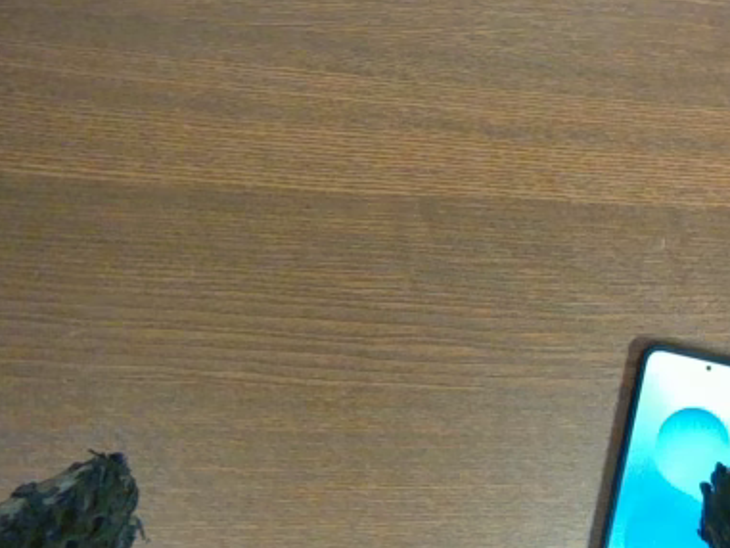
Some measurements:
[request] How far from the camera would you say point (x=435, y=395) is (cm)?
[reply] 33.8 cm.
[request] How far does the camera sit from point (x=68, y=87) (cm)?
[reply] 34.7 cm.
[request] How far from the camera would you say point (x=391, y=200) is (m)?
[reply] 0.344 m.
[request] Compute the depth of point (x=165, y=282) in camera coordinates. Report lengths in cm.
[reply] 34.1 cm.
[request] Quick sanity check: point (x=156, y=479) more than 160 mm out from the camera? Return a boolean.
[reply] True
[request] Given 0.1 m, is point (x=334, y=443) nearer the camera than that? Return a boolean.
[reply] False
